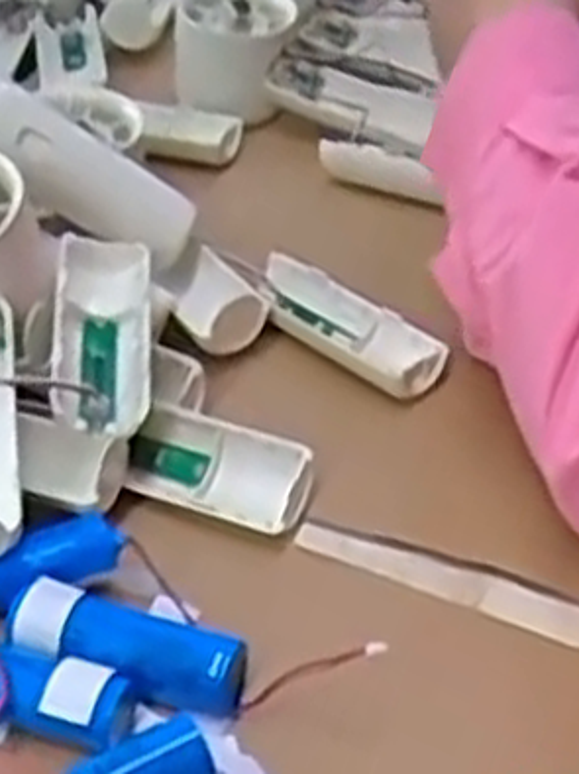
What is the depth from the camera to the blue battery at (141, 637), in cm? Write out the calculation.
Edges: (7, 611), (244, 686)
True size across the view: about 7.5 cm
Size in the image = sqrt((244 - 7)^2 + (686 - 611)^2) = 249 px
Focal length: about 1440 px
Depth = focal length * true size / size in the image = 1440 * 7.5 / 249 = 43.4 cm
